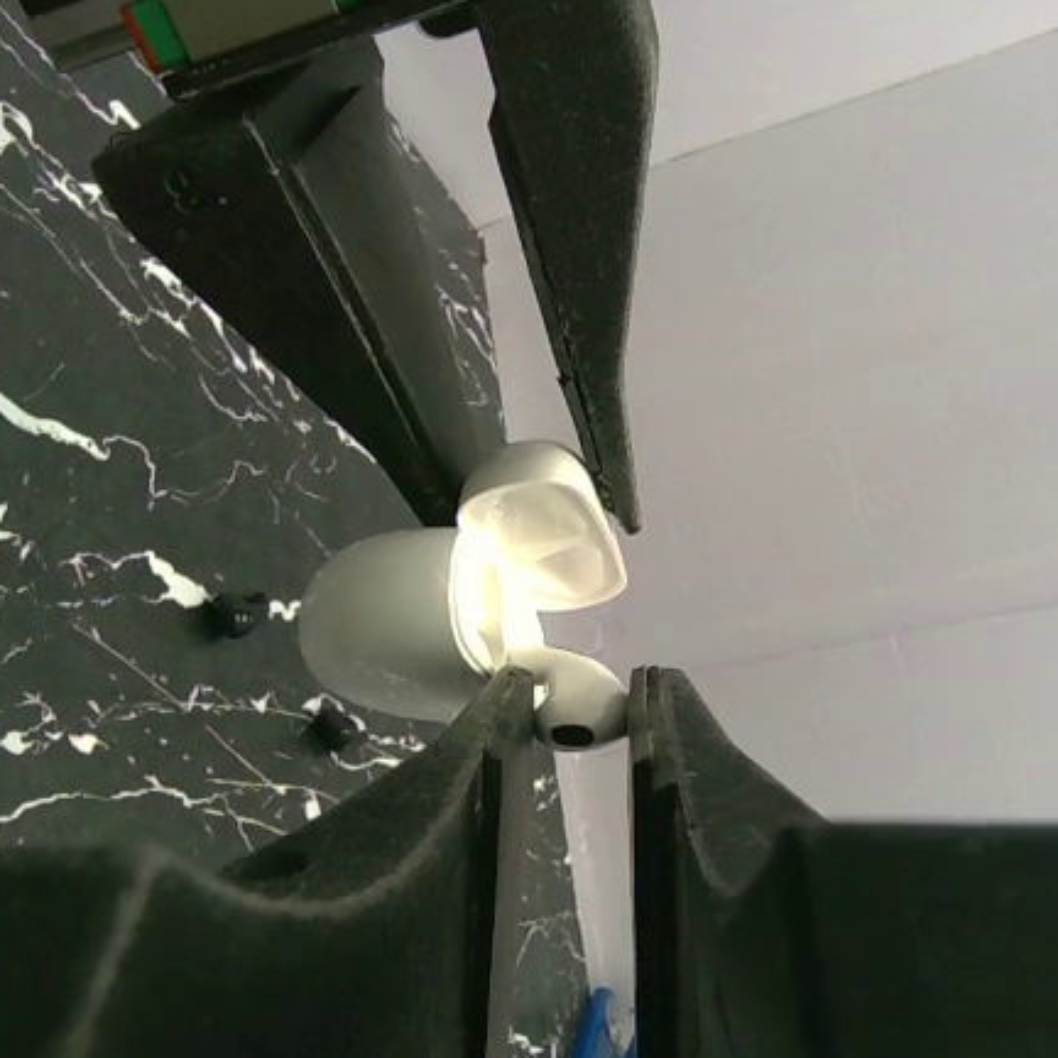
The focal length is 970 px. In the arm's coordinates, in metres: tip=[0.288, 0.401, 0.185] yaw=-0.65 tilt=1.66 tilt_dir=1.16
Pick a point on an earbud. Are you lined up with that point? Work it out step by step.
Earbud: pixel (581, 716)
Going straight down, the gripper lands at: (583, 680)
Gap right in the image ≈ 0.002 m
Gap up in the image ≈ -0.005 m
Image right, in the arm's axes = (cos(yaw), sin(yaw)) = (cos(-0.65), sin(-0.65)) = (0.796, -0.605)
Image up, in the arm's axes = (-sin(yaw), cos(yaw)) = (0.605, 0.796)
Move = gap right * image right + gap up * image up = 0.002 * (0.796, -0.605) + (-0.005) * (0.605, 0.796) = (-0.001, -0.005) m
Goal = tip + move = (0.288, 0.401) + (-0.001, -0.005) = (0.287, 0.396) m
Distance to move = sqrt((-0.001)^2 + (-0.005)^2) = 0.005 m
Lined up (within 0.02 m)? 0.005 < 0.02, so yes
